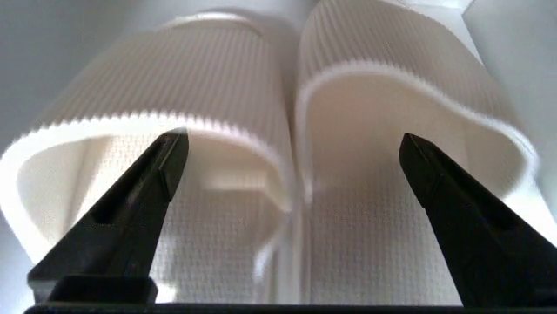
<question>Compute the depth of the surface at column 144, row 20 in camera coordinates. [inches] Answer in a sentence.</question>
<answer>From the viewpoint of this photo, the surface at column 144, row 20 is 8.4 inches away.</answer>
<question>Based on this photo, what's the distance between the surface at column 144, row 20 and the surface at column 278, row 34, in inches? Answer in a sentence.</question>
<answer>The surface at column 144, row 20 and the surface at column 278, row 34 are 4.0 inches apart.</answer>
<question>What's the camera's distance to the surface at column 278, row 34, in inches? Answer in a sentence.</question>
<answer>The z-distance from the camera to the surface at column 278, row 34 is 8.6 inches.</answer>
